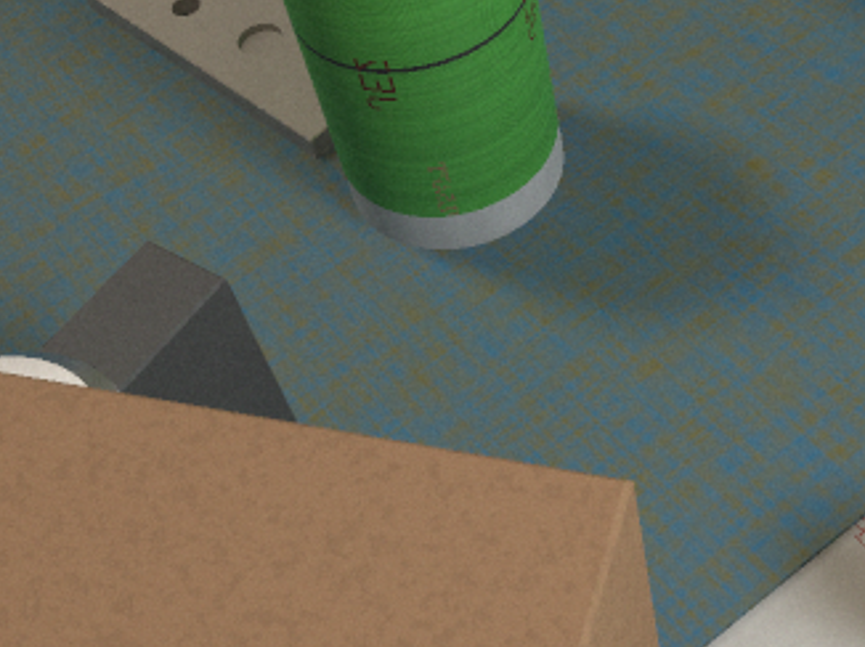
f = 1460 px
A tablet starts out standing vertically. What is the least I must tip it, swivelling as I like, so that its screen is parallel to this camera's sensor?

Approx. 51°.

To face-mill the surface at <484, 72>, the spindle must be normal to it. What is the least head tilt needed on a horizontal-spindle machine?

Approx. 0°.

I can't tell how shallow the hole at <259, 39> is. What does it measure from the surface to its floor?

Approx. 3 millimeters.

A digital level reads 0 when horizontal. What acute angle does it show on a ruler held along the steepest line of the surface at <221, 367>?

Approx. 90°.

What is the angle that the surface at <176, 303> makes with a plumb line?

Approx. 89°.

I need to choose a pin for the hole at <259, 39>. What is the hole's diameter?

Approx. 15 millimeters.

